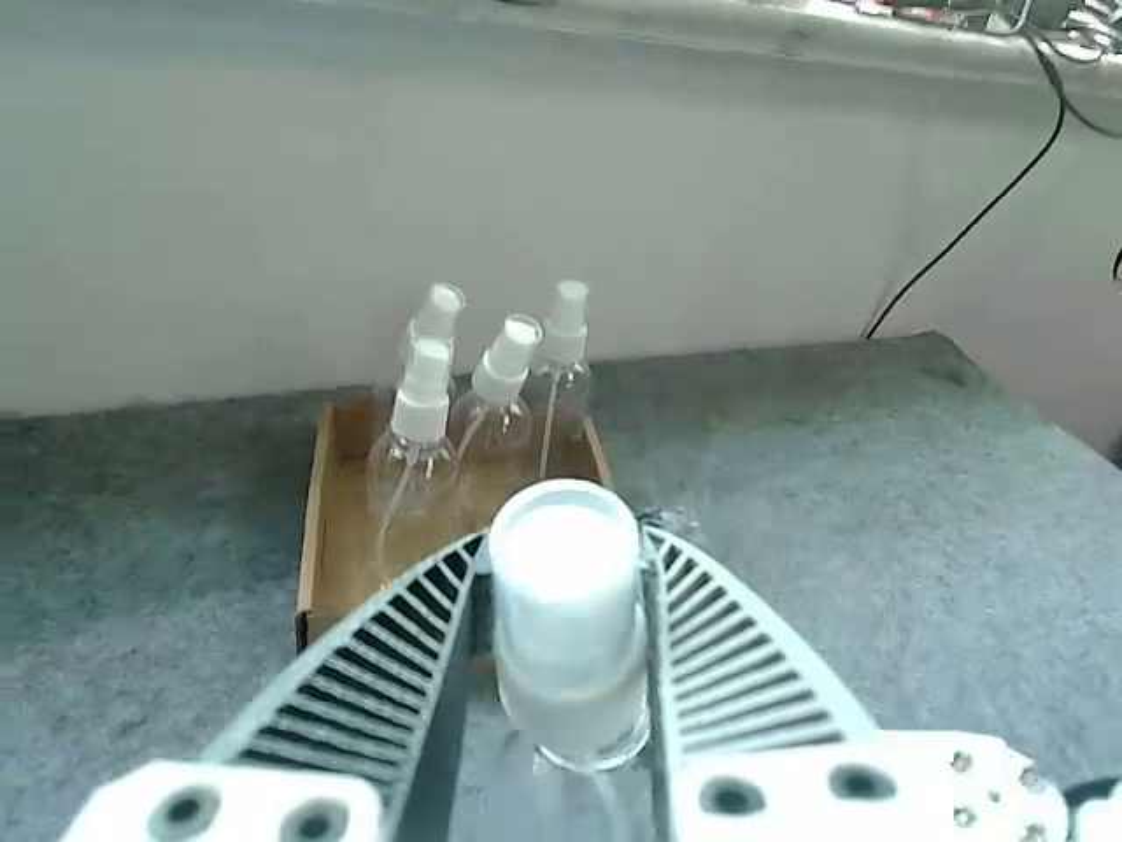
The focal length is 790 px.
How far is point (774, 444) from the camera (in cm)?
54.7
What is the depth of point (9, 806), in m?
0.281
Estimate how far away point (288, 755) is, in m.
0.084
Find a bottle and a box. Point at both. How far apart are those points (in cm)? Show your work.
Bottle: at (411, 463), depth ~ 33.0 cm
Box: at (333, 565), depth ~ 38.9 cm
Offset in the image plane ~ 7.2 cm
Depth offset = 38.9 - 33.0 = 5.9 cm
Distance = sqrt(offset in the image plane**2 + depth offset**2) = sqrt(7.2**2 + 5.9**2) = 9.3 cm
